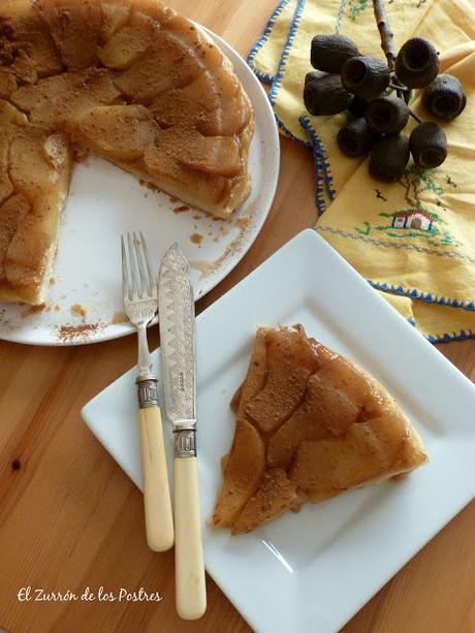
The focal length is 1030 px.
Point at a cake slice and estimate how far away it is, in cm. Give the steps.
Location: (307, 431)
Endpoints: (212, 517), (379, 383)
Apparent size = √((379 - 212)² + (517 - 383)²) = 214 px
Real size ≈ 11.4 cm
Distance from the camera = focal length · real size / apparent size = 1030 · 11.4 / 214 = 54.9 cm
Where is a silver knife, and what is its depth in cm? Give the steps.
Location: (183, 426)
Endpoints: (173, 244), (192, 619)
Apparent size = √((192 - 173)² + (619 - 244)²) = 375 px
Real size ≈ 20.6 cm
Distance from the camera = focal length · real size / apparent size = 1030 · 20.6 / 375 = 56.6 cm
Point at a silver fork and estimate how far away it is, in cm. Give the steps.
Location: (149, 392)
Endpoints: (133, 234), (161, 550)
Apparent size = √((161 - 133)² + (550 - 234)²) = 317 px
Real size ≈ 17.2 cm
Distance from the camera = focal length · real size / apparent size = 1030 · 17.2 / 317 = 55.9 cm
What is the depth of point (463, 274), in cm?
61.1
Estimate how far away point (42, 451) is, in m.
0.584
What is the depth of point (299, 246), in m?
0.605
